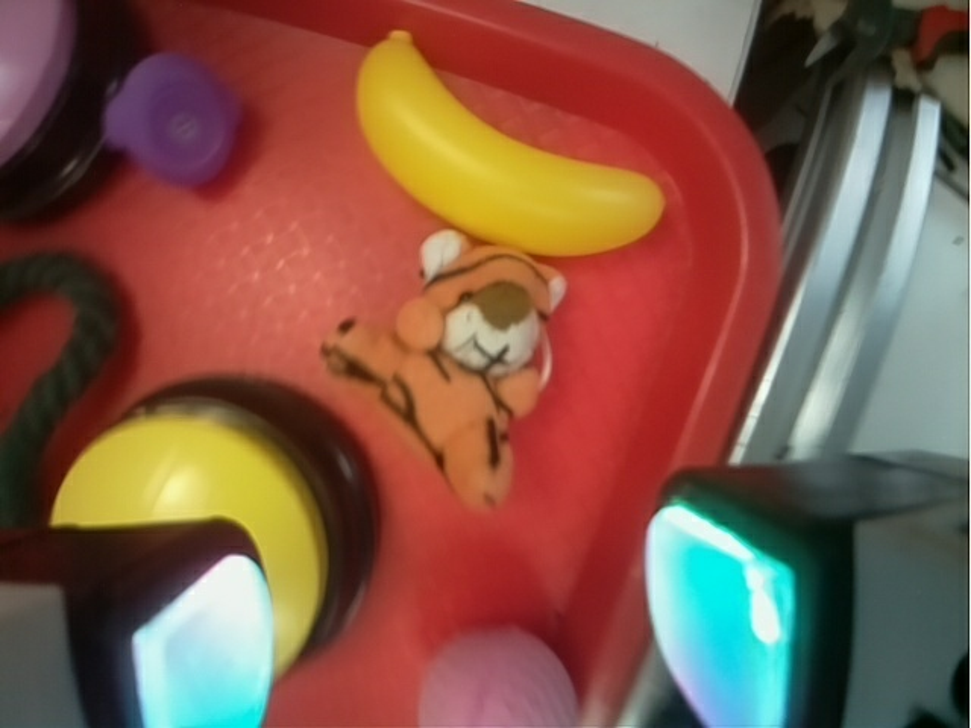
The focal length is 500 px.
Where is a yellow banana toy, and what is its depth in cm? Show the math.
Pixel: (527, 197)
Opposite edges: (358, 86), (622, 245)
Span in pixels = √((622 − 358)² + (245 − 86)²) = 308 px
Physical span ≈ 8.0 cm
Distance from the camera = focal length × physical span ÷ span in pixels = 500 × 8.0 ÷ 308 = 13.0 cm
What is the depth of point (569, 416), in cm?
14.2
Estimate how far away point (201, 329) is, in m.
0.15
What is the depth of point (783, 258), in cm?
13.3
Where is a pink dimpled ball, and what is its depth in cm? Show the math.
Pixel: (496, 678)
Opposite edges: (427, 677), (568, 677)
Span in pixels = 568 − 427 = 141 px
Physical span ≈ 3.6 cm
Distance from the camera = focal length × physical span ÷ span in pixels = 500 × 3.6 ÷ 141 = 12.8 cm
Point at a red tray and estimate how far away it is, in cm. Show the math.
Pixel: (237, 272)
Opposite edges: (111, 363), (753, 363)
Span in pixels = 753 − 111 = 642 px
Physical span ≈ 18.3 cm
Distance from the camera = focal length × physical span ÷ span in pixels = 500 × 18.3 ÷ 642 = 14.3 cm
